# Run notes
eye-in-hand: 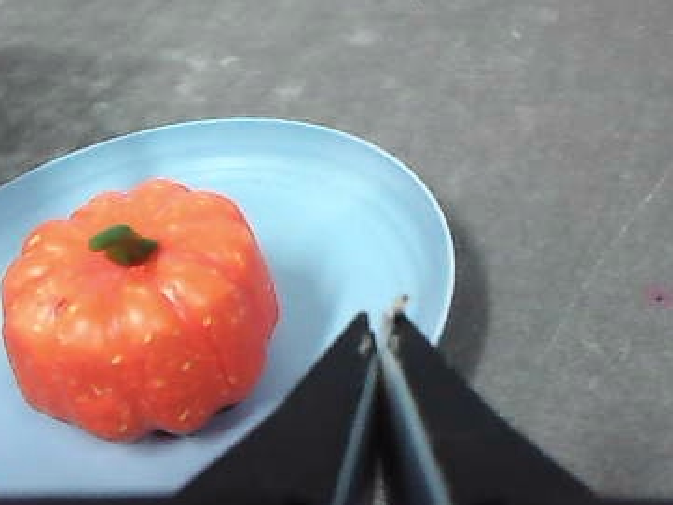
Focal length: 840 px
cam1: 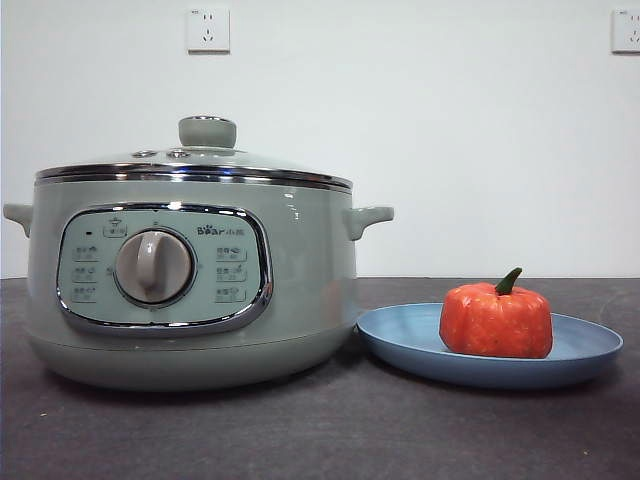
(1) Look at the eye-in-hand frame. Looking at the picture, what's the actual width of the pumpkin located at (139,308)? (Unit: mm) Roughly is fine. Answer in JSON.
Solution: {"value_mm": 75}
